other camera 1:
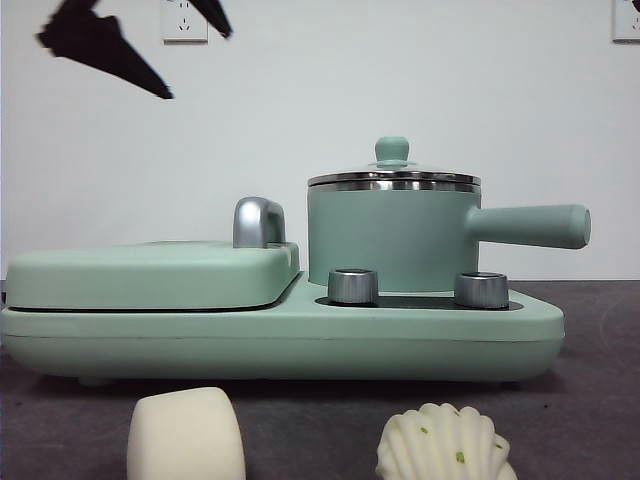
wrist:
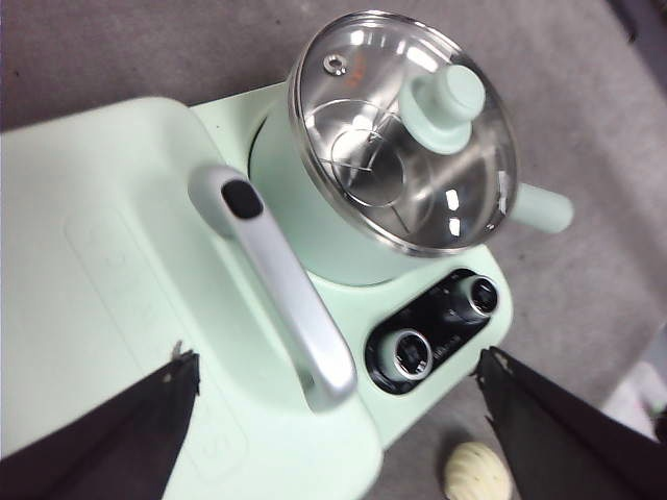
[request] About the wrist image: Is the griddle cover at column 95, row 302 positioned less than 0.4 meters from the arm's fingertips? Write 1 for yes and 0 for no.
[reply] 1
